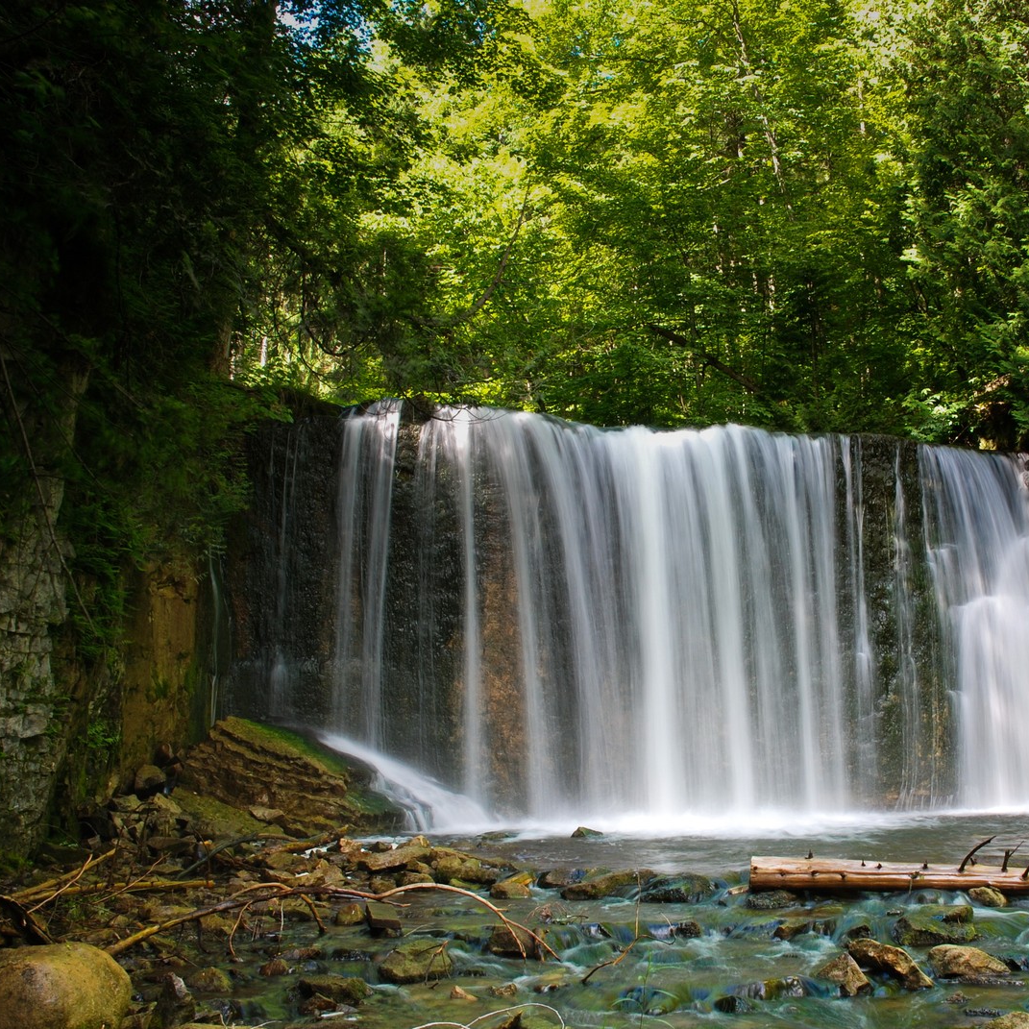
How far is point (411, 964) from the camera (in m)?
4.844
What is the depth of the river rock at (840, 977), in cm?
478.9
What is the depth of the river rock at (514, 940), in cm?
520.3
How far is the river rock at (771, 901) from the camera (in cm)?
620.3
